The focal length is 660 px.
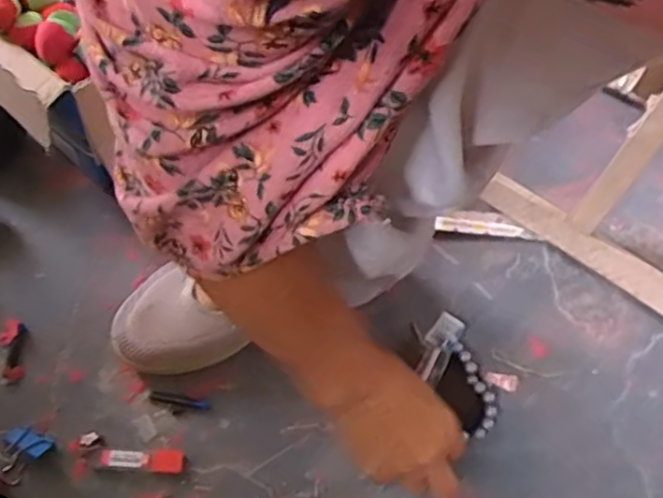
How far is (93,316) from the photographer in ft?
1.743

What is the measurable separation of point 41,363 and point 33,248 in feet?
0.352

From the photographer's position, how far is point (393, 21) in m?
0.192

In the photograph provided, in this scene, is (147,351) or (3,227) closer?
(147,351)

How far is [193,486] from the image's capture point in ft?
1.578

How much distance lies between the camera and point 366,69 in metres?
0.207

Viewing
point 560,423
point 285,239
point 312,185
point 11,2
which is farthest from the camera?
point 560,423

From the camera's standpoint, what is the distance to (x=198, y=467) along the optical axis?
487mm

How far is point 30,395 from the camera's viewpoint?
1.625ft

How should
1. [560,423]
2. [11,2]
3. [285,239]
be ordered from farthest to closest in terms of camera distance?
[560,423] > [11,2] > [285,239]

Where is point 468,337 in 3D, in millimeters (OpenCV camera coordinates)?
(111, 73, 566)

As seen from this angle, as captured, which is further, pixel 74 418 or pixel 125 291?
pixel 125 291

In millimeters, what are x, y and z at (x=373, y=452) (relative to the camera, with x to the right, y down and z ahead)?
(26, 129, 431)

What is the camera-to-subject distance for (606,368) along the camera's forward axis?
56.4 centimetres

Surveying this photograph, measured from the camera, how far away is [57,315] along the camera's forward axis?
528 millimetres

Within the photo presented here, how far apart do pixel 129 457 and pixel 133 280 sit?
0.146 metres

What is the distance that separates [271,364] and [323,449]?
75mm

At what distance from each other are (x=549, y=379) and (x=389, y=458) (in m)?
0.185

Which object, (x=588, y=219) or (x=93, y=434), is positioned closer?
(x=93, y=434)

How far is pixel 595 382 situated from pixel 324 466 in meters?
0.228

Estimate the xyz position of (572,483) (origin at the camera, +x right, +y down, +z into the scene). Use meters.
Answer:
(0.177, 0.173, 0.521)

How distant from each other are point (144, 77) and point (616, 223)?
0.520m

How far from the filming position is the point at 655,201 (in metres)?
0.651
